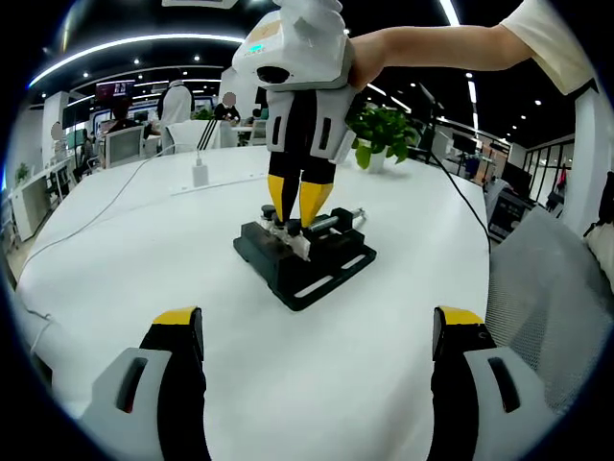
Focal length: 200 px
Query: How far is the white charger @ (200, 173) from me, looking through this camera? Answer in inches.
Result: about 16.1 in
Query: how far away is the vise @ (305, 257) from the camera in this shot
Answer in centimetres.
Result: about 20.6 cm
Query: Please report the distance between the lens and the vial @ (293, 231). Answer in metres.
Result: about 0.194 m
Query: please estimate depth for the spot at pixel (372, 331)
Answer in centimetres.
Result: about 16.3 cm
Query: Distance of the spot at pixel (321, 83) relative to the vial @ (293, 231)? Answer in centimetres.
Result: about 13.3 cm
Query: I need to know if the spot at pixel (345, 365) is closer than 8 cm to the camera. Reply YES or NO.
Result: NO
